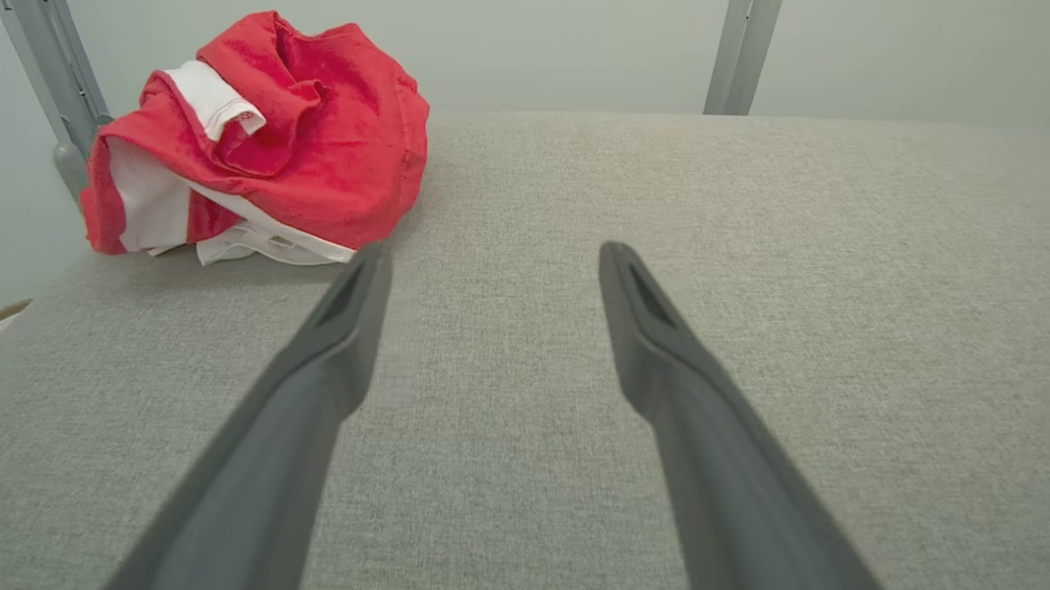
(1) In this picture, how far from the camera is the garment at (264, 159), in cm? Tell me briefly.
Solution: The estimated depth of the garment at (264, 159) from the camera is 28.0 cm.
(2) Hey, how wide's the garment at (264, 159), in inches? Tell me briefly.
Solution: The width of the garment at (264, 159) is 6.3 in.
